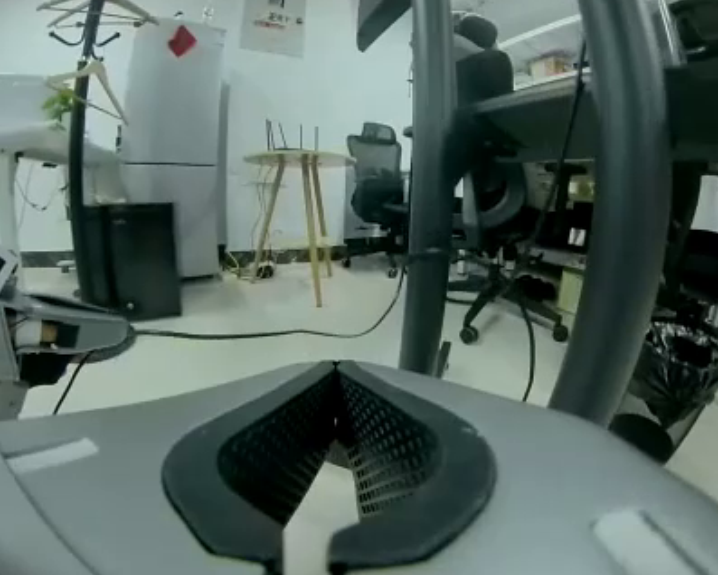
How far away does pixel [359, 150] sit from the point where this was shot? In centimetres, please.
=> approximately 195 centimetres
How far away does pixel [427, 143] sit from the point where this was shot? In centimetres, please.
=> approximately 26 centimetres
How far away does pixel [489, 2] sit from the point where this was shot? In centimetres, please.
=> approximately 179 centimetres
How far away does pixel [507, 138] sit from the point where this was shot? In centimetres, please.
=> approximately 27 centimetres
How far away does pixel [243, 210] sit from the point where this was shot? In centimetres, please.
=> approximately 170 centimetres
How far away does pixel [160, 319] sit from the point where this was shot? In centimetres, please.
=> approximately 100 centimetres
